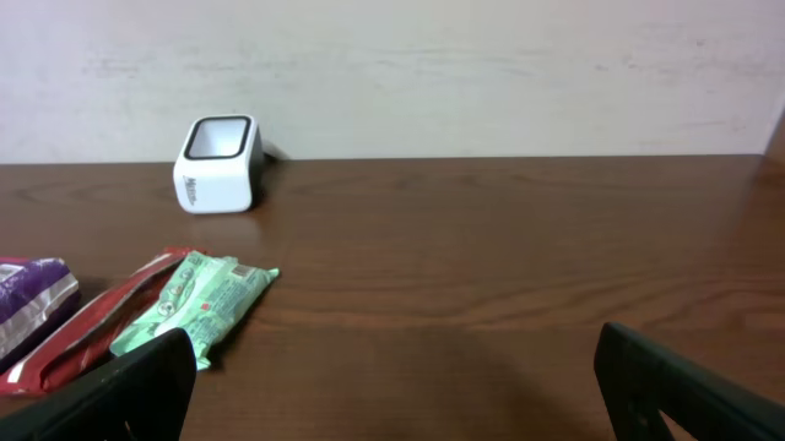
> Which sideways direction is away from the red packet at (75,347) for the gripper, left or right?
Right
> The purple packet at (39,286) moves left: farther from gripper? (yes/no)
Yes
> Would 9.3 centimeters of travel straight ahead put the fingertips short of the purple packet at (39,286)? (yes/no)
Yes
